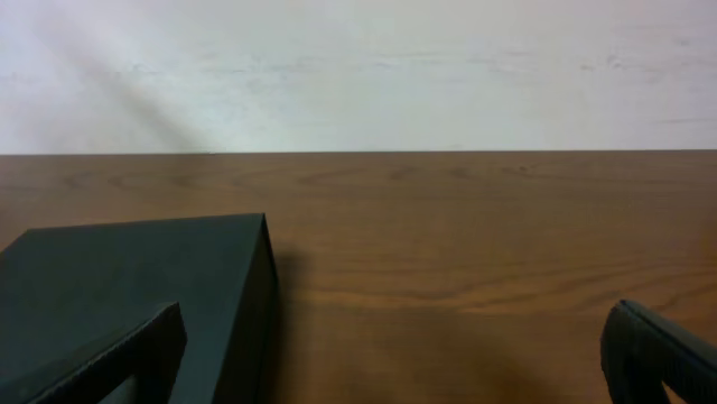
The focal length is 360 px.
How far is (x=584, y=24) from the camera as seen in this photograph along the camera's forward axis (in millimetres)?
494

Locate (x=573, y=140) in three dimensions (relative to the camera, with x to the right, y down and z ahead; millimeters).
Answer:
(349, -95, 578)

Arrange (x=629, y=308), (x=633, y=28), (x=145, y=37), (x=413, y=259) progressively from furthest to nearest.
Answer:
(x=145, y=37)
(x=633, y=28)
(x=413, y=259)
(x=629, y=308)

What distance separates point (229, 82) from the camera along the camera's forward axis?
58.1cm

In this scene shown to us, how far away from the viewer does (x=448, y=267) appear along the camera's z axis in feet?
1.188

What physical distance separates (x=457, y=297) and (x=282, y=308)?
0.158 meters

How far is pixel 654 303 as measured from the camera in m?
0.309

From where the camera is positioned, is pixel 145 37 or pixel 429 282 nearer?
pixel 429 282

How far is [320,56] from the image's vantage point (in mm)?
546

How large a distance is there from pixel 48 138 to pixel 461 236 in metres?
0.752

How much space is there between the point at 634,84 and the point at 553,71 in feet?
0.399

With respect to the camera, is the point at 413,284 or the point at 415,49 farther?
the point at 415,49

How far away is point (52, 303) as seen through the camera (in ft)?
0.762

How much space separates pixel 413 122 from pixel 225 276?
0.423 metres

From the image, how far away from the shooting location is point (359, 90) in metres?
0.567

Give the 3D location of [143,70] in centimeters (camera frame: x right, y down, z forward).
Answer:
(-34.2, -21.1, 58.4)

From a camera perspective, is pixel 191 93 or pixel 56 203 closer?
pixel 56 203

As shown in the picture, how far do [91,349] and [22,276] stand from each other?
0.874 feet

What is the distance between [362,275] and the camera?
359 mm

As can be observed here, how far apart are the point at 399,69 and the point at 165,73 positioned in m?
0.375

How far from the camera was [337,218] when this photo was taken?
0.449m

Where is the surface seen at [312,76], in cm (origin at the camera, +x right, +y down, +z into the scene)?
(-6.7, -19.1, 56.4)

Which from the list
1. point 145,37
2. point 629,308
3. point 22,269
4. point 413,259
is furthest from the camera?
point 145,37
